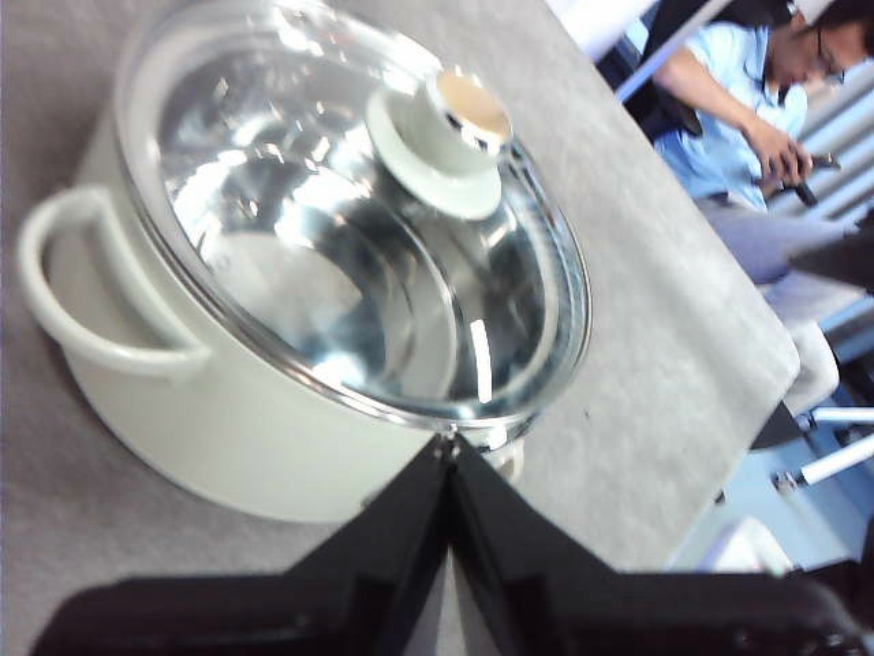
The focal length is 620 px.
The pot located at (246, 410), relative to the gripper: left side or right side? left
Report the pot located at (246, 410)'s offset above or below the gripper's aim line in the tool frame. down 34 mm
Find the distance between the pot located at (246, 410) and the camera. approximately 224 mm
